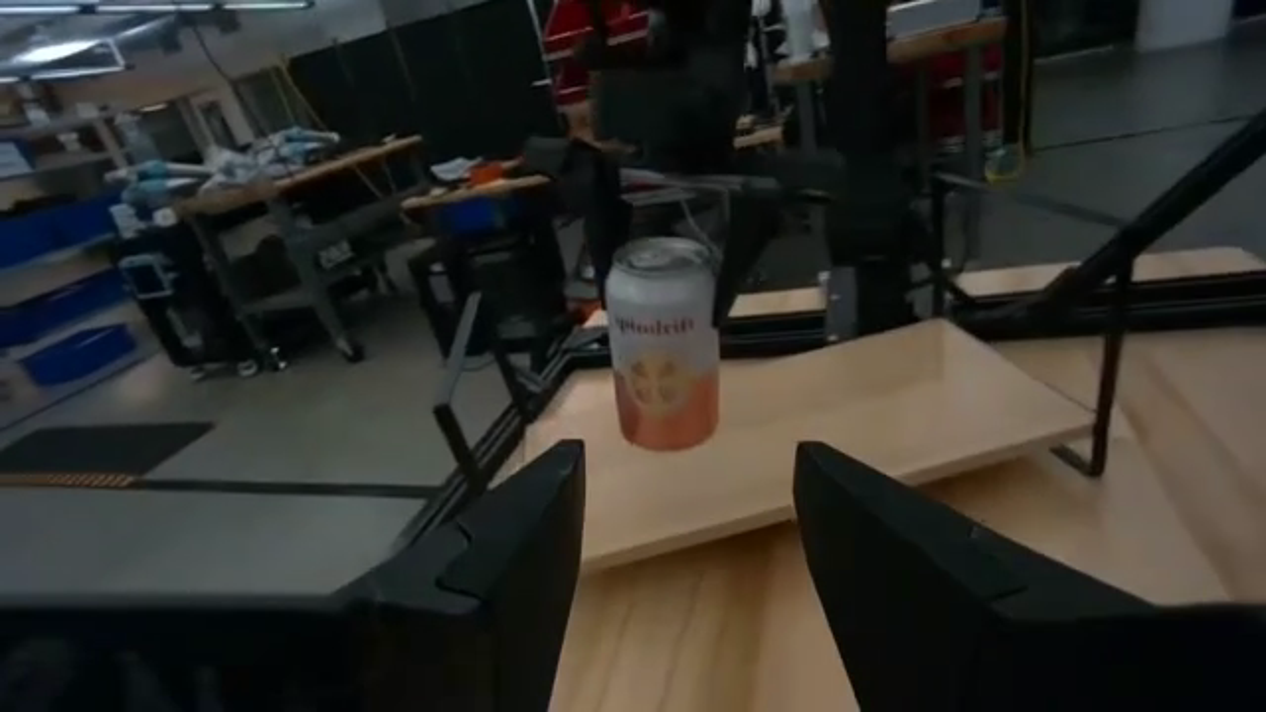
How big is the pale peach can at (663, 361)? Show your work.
Real size ≈ 13.1 cm
Edge pixels: (657, 237), (669, 450)
Size in the image = √((669 - 657)² + (450 - 237)²) = 213 px
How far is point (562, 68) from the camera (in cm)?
398.5
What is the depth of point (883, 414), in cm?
49.0
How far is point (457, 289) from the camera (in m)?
3.142
